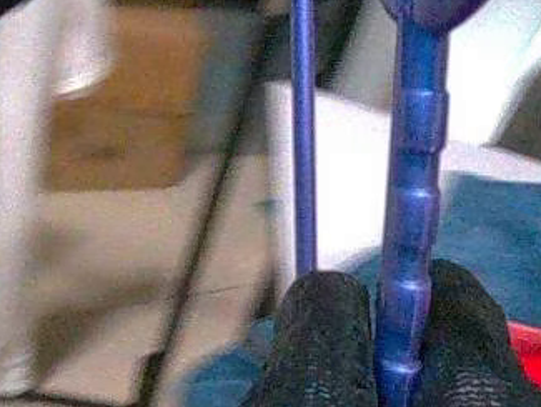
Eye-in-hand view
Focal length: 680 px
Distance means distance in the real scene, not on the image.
Between the point at x=282, y=326 and the point at x=433, y=354, the distance is 0.7in.
Between the point at x=390, y=316 and the point at x=29, y=97, the distance is 32.8in.
Between the point at x=12, y=362 and the point at x=446, y=361, the distance is 41.7in.
From where the picture was taken, the point at x=446, y=361 is about 2.8in away.
The camera depth at the point at x=282, y=326 is 3.1in.
Of the two, the point at x=29, y=97 and the point at x=390, y=316, the one nearest the camera is the point at x=390, y=316.
The depth of the point at x=397, y=266 is 2.9in.
Comparing how far the point at x=12, y=362 and the point at x=433, y=354 are from the camera, the farther is the point at x=12, y=362.
